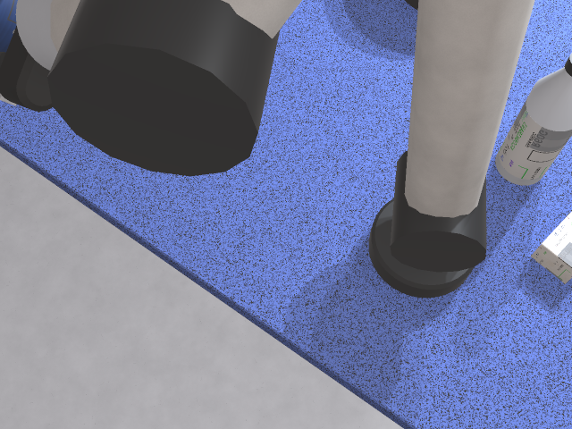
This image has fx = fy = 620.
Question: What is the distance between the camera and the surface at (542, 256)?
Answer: 73.4 cm

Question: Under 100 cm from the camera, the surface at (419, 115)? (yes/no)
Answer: yes

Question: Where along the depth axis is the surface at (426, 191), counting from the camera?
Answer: 57.7 cm

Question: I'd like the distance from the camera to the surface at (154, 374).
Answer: 145.2 cm

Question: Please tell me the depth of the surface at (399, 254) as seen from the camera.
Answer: 65.6 cm

